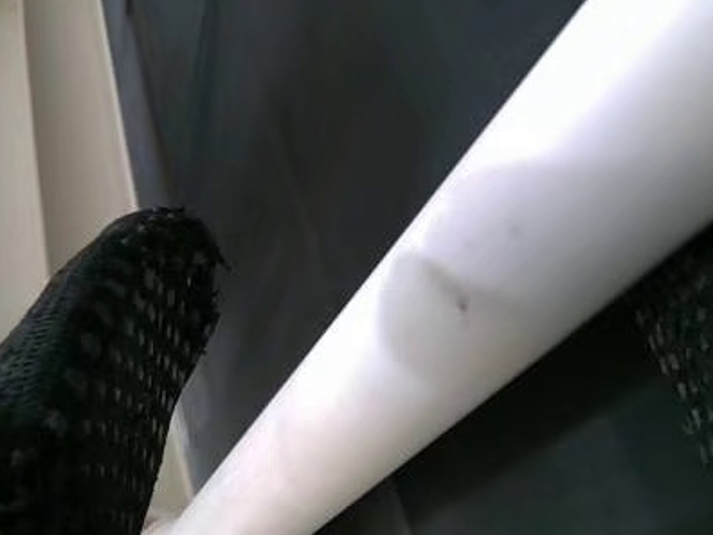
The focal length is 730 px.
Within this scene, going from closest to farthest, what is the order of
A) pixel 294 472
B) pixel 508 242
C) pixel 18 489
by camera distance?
pixel 18 489 → pixel 508 242 → pixel 294 472

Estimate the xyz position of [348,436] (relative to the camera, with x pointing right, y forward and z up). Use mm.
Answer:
(-1, 120, -27)

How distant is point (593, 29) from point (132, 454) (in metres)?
0.06

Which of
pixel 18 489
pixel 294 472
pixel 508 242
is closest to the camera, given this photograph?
pixel 18 489

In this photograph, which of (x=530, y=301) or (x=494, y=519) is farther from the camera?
(x=494, y=519)

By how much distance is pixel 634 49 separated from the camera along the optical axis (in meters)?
0.07

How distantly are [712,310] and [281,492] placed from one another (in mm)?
96

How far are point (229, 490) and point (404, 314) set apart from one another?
0.288ft

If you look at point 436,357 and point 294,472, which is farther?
point 294,472

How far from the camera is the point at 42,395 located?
0.06 m

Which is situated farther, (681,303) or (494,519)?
(494,519)

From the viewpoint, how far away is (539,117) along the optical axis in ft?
0.25

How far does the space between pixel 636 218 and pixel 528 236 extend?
0.038ft

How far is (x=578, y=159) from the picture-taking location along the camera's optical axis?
0.241 feet

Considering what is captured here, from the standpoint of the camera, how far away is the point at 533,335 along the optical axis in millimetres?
88

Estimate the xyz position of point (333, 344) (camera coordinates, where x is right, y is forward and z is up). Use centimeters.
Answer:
(-0.4, 11.8, -1.2)

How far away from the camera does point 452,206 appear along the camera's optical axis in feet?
0.29

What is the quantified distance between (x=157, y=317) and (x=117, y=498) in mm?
18

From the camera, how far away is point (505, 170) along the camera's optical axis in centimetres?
8.0

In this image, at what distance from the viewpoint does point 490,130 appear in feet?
0.28

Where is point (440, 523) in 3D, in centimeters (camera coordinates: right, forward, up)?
(1.9, 16.8, -5.7)

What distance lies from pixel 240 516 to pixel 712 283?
4.70 inches

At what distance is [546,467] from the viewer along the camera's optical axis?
0.13 meters
